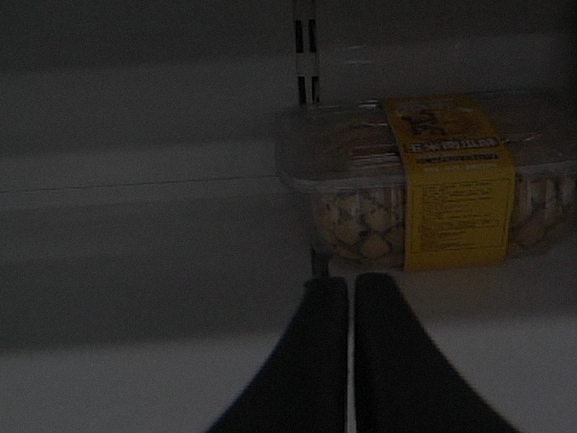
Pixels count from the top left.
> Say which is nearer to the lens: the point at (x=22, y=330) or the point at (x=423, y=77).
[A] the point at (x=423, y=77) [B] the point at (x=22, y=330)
[B] the point at (x=22, y=330)
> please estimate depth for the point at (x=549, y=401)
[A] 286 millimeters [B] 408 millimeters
[B] 408 millimeters
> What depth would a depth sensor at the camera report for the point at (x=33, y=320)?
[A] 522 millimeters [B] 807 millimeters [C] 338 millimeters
[A] 522 millimeters
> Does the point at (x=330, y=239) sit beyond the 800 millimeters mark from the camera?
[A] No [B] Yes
[A] No
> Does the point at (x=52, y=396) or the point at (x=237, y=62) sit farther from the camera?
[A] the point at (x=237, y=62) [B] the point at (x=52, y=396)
[A] the point at (x=237, y=62)
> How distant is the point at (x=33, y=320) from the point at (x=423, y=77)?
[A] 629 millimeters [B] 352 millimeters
[B] 352 millimeters
